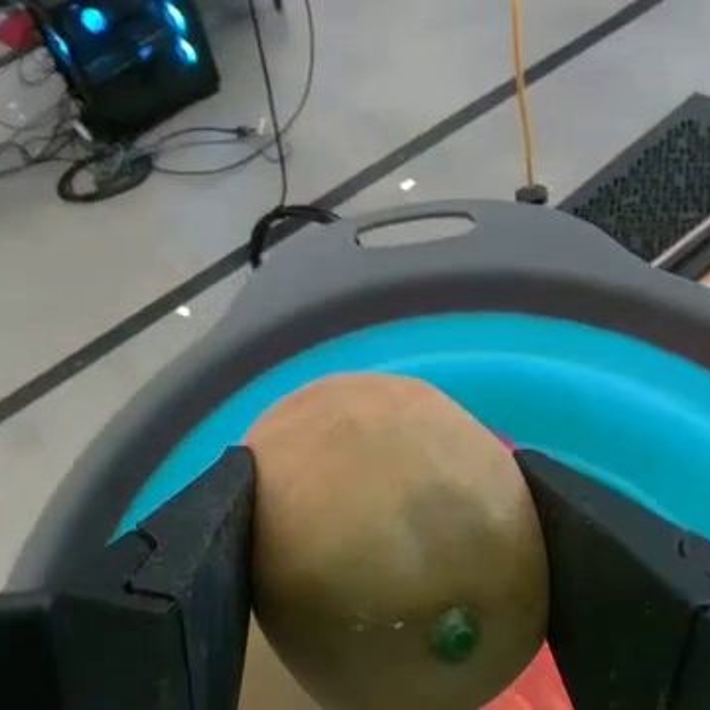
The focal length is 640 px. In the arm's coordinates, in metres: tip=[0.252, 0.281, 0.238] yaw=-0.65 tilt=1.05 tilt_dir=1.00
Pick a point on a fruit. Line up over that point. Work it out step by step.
Fruit: pixel (397, 563)
Going straight down, the gripper lands at: (389, 472)
Gap right in the picture ≈ 0.001 m
Gap up in the picture ≈ -0.022 m
Picture right, in the arm's axes = (cos(yaw), sin(yaw)) = (cos(-0.65), sin(-0.65)) = (0.796, -0.605)
Picture up, in the arm's axes = (-sin(yaw), cos(yaw)) = (0.605, 0.796)
Move = gap right × picture right + gap up × picture up = 0.001 × (0.796, -0.605) + (-0.022) × (0.605, 0.796) = (-0.013, -0.018) m
Target = tip + move = (0.252, 0.281) + (-0.013, -0.018) = (0.239, 0.263) m
Length of the move = √((-0.013)² + (-0.018)²) = 0.022 m
Lined up to begin with (within 0.02 m)? 0.022 ≥ 0.02, so no
